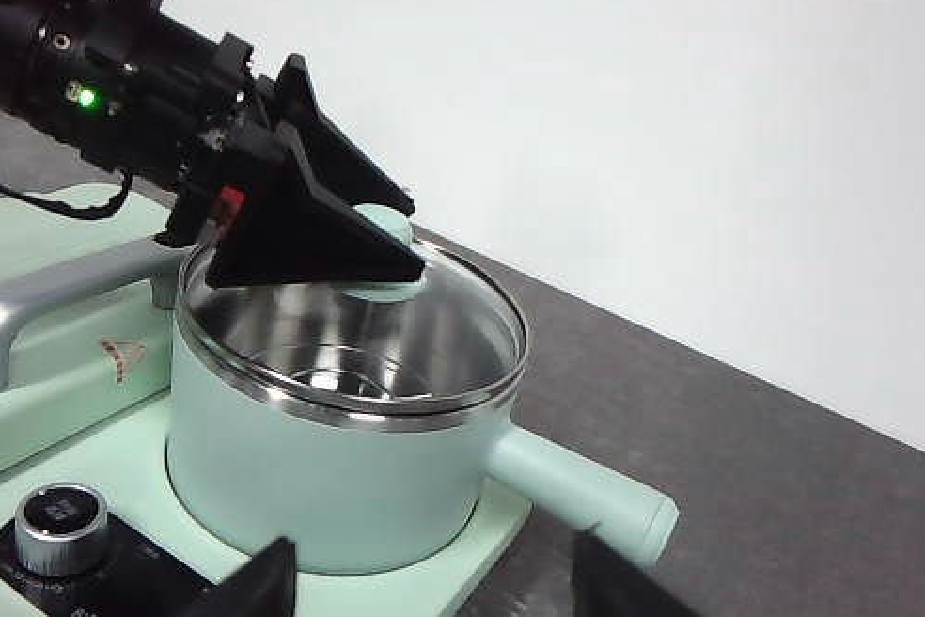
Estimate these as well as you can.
<question>Sideways distance, fingertips to the pot at (x=339, y=411)? Say it as you would aloud.</question>
<answer>Left four centimetres.</answer>
<question>For the next grasp on the knob at (x=64, y=514), shift left or shift right?</question>
<answer>Left.</answer>
<question>Is it a move to the right to line the TCP up with the lid at (x=469, y=330)?</question>
<answer>Yes.</answer>
<question>Advance the TCP 20 centimetres along its approach direction: would it remain short of the lid at (x=469, y=330)?</question>
<answer>Yes.</answer>
<question>Along the gripper's forward direction, how far do the fingertips have left to the knob at (x=64, y=514)? Say it as you would aloud.</question>
<answer>Eighteen centimetres.</answer>
<question>How far is the pot at (x=339, y=411) beyond where the jaws currently end, along the gripper axis? Say it as you would aloud.</question>
<answer>Eighteen centimetres.</answer>
